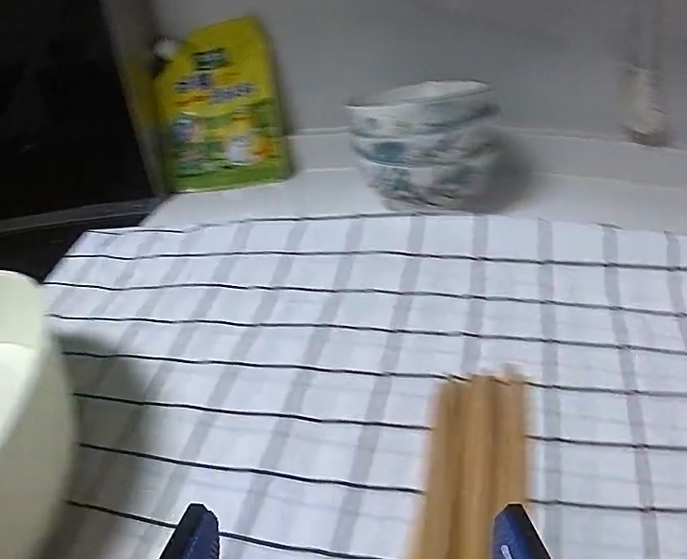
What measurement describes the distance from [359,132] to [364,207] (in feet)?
0.271

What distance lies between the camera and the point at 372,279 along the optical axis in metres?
0.397

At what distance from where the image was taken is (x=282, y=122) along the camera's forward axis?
580 mm

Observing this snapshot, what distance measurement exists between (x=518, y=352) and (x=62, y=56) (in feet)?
1.662

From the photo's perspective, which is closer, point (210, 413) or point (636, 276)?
point (210, 413)

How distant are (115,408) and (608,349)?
0.302 metres

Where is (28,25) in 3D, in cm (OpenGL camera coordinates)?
(-31.9, 27.8, -48.6)

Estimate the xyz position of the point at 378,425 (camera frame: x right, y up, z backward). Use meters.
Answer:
(0.018, -0.075, -0.288)

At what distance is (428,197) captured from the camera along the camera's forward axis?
0.441m

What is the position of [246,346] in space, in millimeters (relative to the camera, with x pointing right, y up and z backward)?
(-62, -42, -357)

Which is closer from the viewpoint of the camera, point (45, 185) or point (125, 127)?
point (125, 127)

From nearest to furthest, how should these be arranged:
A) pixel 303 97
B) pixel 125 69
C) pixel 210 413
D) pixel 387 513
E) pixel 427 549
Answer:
pixel 427 549
pixel 387 513
pixel 210 413
pixel 125 69
pixel 303 97

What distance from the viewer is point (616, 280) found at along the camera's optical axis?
0.361 m

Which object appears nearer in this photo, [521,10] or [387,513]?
[387,513]

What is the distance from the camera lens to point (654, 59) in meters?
0.445

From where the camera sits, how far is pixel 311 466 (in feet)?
0.889

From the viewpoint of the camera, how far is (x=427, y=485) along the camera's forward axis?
25.2 centimetres

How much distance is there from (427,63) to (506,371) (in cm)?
33.0

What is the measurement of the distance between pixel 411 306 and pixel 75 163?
1.390 ft

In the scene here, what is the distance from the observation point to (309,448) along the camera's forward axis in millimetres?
281

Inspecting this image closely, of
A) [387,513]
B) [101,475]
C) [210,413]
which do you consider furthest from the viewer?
[210,413]

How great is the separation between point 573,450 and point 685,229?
0.283 meters

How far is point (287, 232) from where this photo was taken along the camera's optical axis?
0.449 metres
